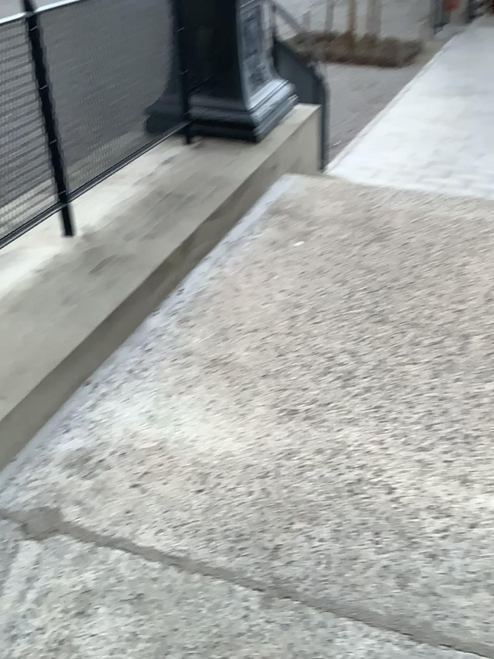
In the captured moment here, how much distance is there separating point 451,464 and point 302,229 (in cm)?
155

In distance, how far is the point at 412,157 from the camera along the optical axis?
13.4 feet

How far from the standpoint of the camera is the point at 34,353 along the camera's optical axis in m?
2.26

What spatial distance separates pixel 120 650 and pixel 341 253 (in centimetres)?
189

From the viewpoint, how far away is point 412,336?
2.53 m

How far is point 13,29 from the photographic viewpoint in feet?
7.92

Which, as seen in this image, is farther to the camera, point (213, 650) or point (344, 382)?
point (344, 382)

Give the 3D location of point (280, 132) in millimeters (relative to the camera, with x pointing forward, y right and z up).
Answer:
(3868, 175, 1021)

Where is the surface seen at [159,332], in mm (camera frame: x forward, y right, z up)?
(2589, -297, -9)

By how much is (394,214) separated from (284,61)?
187 cm

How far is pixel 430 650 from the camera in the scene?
1544 mm

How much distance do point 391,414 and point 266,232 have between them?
4.30 feet

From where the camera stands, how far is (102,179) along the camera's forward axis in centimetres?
324

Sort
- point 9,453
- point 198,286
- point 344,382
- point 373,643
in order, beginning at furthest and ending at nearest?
1. point 198,286
2. point 344,382
3. point 9,453
4. point 373,643

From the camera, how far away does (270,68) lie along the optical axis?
452cm

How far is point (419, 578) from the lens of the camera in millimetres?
1688

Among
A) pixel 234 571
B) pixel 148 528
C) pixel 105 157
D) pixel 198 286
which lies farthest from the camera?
pixel 105 157

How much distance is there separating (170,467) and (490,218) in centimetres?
203

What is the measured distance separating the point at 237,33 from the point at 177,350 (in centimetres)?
193

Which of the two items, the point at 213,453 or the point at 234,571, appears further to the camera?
the point at 213,453

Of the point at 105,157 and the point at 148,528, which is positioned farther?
the point at 105,157

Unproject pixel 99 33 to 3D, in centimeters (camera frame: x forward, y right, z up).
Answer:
(285, -56, 113)

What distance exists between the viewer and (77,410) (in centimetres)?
224
